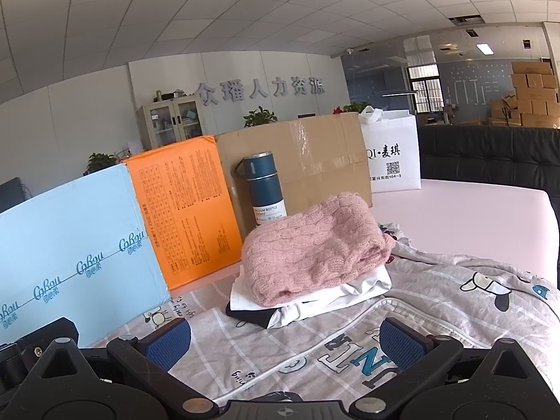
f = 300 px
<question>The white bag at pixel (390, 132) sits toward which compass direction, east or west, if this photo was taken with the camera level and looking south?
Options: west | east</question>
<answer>west</answer>
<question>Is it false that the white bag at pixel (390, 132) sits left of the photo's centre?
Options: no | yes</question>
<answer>yes</answer>
